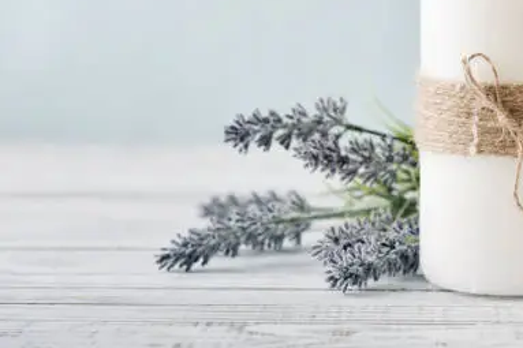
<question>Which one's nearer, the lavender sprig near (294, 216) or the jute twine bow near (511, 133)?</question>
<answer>jute twine bow</answer>
